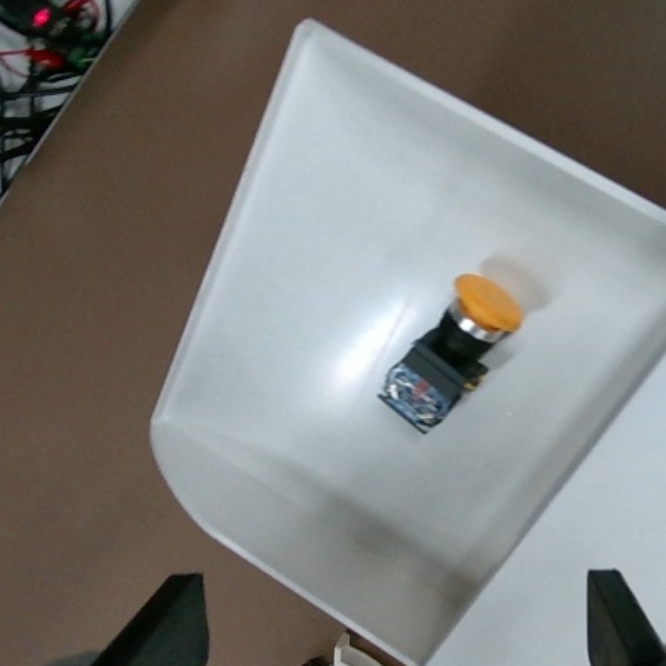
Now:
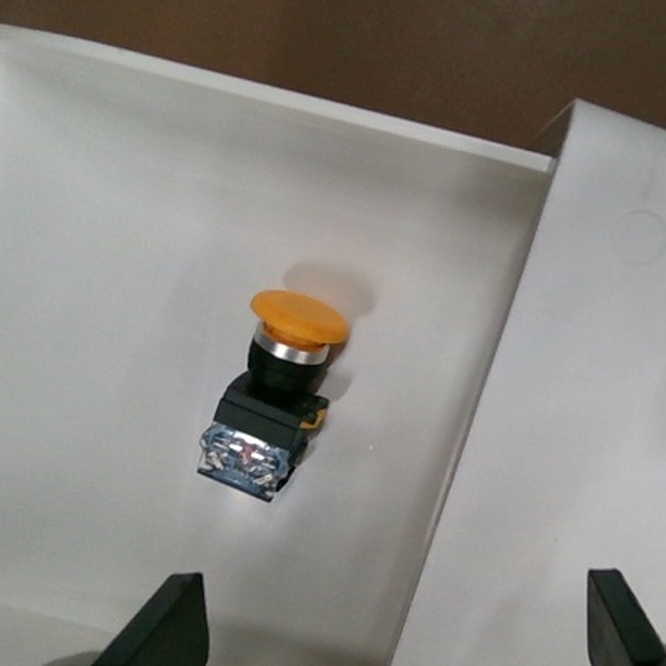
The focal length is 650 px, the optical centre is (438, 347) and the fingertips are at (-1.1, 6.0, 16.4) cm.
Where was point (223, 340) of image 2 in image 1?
[420, 298]
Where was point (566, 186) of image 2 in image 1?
out of view
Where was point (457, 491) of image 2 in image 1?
[568, 488]
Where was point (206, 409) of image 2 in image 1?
[397, 350]
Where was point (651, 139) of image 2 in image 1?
out of view
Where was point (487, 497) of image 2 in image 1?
[591, 497]
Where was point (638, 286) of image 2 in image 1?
out of view
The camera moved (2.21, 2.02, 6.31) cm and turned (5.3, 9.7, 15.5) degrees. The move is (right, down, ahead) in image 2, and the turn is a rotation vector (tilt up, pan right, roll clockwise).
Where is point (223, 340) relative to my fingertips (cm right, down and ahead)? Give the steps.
Match in image 1: (420, 298)
Lens distortion: small
With the camera's turn undone = (420, 298) rotated by (-5.3, -9.7, -15.5) degrees = (305, 379)
Disparity in x = 305 - 223 = 82 px
Pixels from centre = 305 - 438 = -133 px
Depth = (focal length * move right - pixels from centre * move ahead) / disparity = (650 * 2.21 - (-133) * 6.31) / 82 = (1436.5 - (-839.23)) / 82 = 2275.73 / 82 = 27.8 cm
Right of the camera = (x - centre x) * depth / focal length = (223 - 438) * 27.8 / 650 = -9.2 cm
Down from the camera = (y - centre y) * depth / focal length = (340 - 347) * 27.8 / 650 = -0.3 cm
From the fingertips = (right, down, depth) - fingertips = (-9.2, -0.3, 27.8) - (-1.1, 6.0, 16.4) = (-8.1, -6.3, 11.4) cm
Would the fingertips close on that exact spot? no
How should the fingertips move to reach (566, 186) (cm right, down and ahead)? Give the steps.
Match in image 1: out of view, so can't triangulate
Depth by eye ~ 18.3 cm
Right of the camera = (x - centre x) * depth / focal length = (566 - 438) * 18.3 / 650 = 3.6 cm
Down from the camera = (y - centre y) * depth / focal length = (186 - 347) * 18.3 / 650 = -4.5 cm
From the fingertips = (right, down, depth) - fingertips = (3.6, -4.5, 18.3) - (-1.1, 6.0, 16.4) = (4.7, -10.5, 1.9) cm
Would the fingertips close on that exact spot? no
